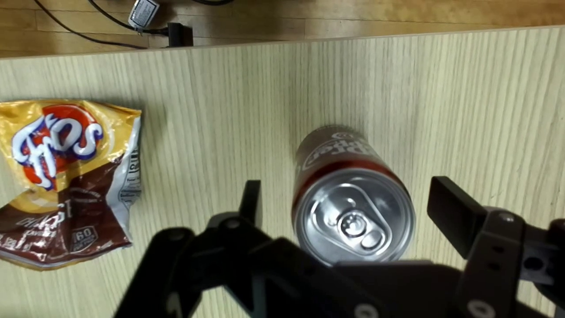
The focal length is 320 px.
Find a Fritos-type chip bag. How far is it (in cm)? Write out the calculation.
Pixel: (69, 138)
Endpoints: (70, 100), (70, 263)
Size in pixels = 263 - 100 = 163 px
Real size ~ 10.9 cm
Distance = focal length * real size / size in pixels = 320 * 10.9 / 163 = 21.4 cm
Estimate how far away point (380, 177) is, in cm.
14.1
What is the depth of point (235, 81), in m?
0.23
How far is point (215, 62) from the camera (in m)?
0.23
